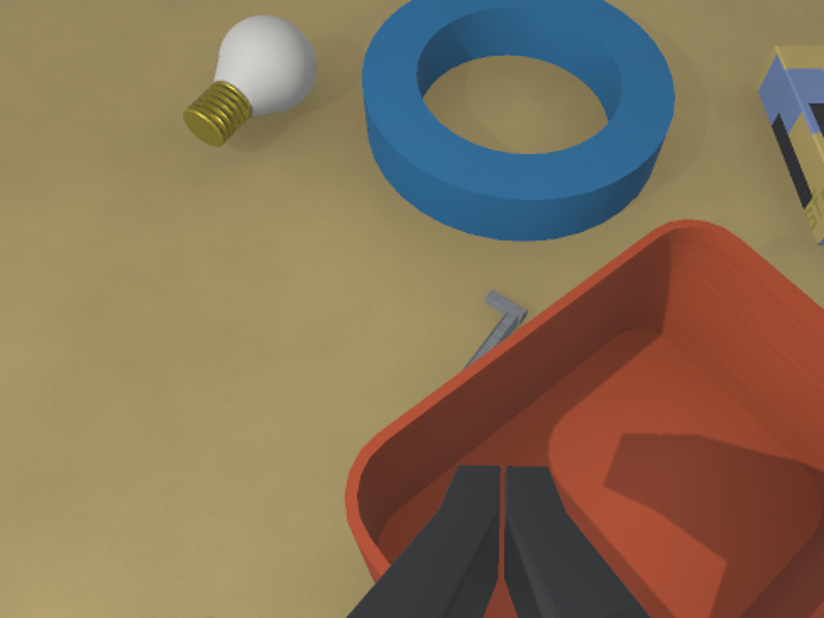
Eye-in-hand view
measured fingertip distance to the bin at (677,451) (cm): 8.3
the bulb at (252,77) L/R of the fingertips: left
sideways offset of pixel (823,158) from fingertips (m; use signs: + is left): -0.114
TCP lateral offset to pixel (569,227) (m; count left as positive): -0.023
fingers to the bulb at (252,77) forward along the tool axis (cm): 10.9
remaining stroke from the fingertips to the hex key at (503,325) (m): 0.083
